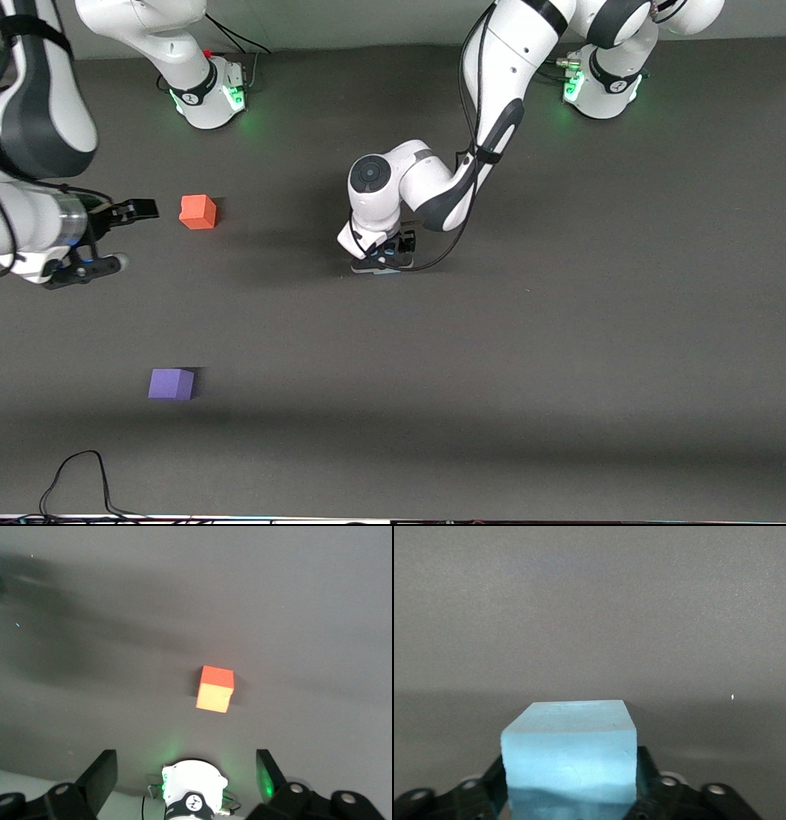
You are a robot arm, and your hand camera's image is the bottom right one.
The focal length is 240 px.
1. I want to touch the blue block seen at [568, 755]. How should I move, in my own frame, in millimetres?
1 mm to the left; 27 mm up; 47 mm back
